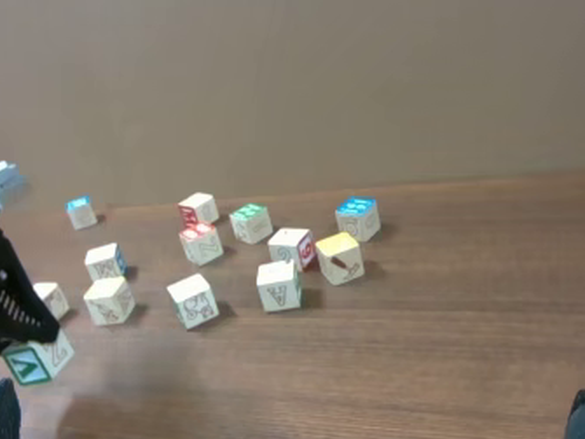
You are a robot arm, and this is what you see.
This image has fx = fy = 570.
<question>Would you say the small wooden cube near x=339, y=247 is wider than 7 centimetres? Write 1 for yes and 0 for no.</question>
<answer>0</answer>
